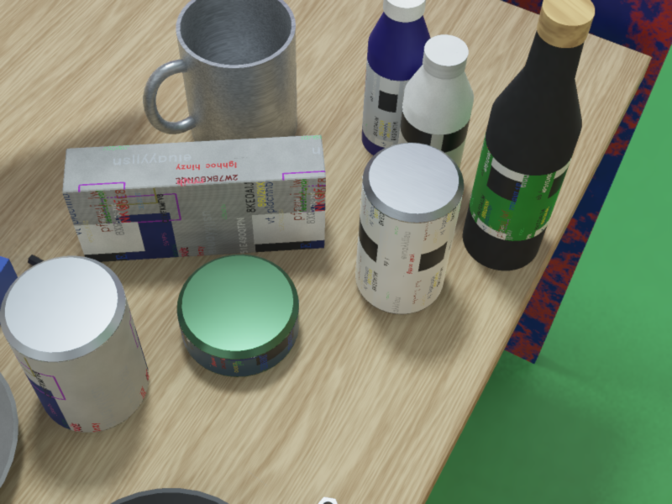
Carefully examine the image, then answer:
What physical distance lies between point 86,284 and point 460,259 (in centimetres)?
28.9

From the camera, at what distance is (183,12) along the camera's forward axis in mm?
708

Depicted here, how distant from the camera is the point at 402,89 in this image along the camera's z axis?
70.5 centimetres

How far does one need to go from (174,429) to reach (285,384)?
0.082m

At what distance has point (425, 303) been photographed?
68.3 cm

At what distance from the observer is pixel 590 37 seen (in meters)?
0.861

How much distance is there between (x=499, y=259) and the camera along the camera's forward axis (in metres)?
0.703

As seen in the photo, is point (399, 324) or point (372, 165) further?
point (399, 324)

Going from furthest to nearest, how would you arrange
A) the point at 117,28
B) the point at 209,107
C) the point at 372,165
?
the point at 117,28, the point at 209,107, the point at 372,165

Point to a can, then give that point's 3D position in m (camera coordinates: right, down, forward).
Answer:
(76, 342), at (-0.151, 0.053, 0.548)

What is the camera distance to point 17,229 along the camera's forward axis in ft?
2.380

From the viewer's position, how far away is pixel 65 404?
59.3 cm

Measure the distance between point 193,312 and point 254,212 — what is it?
3.36 inches

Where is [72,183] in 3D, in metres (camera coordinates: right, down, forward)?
(-0.180, -0.047, 0.642)

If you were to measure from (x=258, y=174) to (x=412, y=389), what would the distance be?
18.4 centimetres

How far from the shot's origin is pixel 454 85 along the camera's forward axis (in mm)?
652

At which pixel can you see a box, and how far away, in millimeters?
[196, 197], 656 millimeters

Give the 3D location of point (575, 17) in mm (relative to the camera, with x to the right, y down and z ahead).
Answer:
(137, -134, 536)

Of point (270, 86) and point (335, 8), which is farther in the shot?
point (335, 8)
